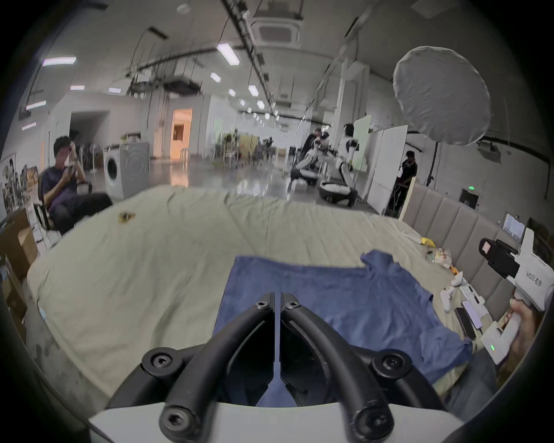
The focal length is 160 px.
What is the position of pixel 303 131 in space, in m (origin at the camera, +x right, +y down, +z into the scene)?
(1.160, -3.962, 6.433)

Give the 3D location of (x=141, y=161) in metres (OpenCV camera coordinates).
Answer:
(-1.991, -0.887, 1.756)

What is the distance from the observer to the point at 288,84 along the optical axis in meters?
5.58

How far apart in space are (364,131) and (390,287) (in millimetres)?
4045

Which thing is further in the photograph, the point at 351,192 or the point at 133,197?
the point at 351,192

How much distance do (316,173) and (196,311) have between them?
4.19 m

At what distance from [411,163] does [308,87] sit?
18.019 feet

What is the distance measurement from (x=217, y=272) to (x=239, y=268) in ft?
0.20

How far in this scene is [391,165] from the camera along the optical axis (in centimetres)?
237.2

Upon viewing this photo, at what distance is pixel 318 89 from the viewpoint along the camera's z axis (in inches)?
213.33

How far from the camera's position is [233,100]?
5.88 metres

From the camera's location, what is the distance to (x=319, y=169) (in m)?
4.89

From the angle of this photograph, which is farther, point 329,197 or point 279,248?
point 329,197

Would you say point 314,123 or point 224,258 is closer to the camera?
point 224,258

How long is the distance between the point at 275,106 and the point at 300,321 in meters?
8.08

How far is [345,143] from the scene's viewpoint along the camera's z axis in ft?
8.19

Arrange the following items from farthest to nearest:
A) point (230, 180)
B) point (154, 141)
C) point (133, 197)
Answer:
point (154, 141)
point (230, 180)
point (133, 197)

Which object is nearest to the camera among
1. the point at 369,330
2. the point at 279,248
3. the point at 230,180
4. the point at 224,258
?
the point at 369,330

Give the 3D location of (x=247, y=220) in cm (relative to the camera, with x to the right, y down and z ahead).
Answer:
(-12.6, -0.8, 68.5)

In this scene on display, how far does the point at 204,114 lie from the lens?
205.85 inches

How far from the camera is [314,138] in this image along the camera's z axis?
3.60m

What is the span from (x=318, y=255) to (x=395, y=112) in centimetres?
862.8

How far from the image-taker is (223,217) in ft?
2.21
